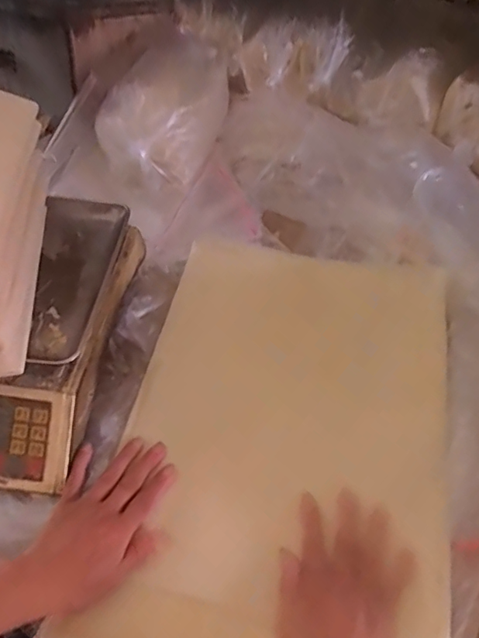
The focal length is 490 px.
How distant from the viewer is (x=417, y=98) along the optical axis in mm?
786

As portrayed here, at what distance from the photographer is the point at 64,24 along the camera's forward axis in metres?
0.740

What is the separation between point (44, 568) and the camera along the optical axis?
15.39 inches

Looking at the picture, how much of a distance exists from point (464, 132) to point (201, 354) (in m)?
0.577

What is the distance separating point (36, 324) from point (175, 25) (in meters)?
0.655

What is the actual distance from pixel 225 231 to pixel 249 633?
481mm

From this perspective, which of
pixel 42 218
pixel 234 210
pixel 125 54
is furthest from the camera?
pixel 125 54

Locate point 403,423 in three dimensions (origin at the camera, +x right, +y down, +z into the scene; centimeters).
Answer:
(17.3, 11.0, 52.0)

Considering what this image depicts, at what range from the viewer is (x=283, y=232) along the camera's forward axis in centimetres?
70.8

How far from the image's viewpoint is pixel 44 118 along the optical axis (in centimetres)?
81.7

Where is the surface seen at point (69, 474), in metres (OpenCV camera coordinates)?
(-0.162, 0.148, 0.469)

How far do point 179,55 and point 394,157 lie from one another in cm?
40.4

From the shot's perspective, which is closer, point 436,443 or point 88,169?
point 436,443

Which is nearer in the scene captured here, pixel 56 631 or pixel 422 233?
pixel 56 631

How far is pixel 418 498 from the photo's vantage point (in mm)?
472

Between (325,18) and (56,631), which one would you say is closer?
(56,631)

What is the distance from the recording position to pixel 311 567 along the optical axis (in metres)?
0.440

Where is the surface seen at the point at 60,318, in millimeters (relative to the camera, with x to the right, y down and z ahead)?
(-178, 0, 489)

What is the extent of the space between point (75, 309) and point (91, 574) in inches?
9.44

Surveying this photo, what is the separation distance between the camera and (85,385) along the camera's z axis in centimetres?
49.3

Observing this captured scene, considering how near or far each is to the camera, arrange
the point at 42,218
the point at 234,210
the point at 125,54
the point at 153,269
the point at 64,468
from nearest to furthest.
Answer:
1. the point at 64,468
2. the point at 42,218
3. the point at 153,269
4. the point at 234,210
5. the point at 125,54

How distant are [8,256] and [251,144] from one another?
51.4 centimetres

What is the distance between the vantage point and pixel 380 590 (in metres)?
0.422
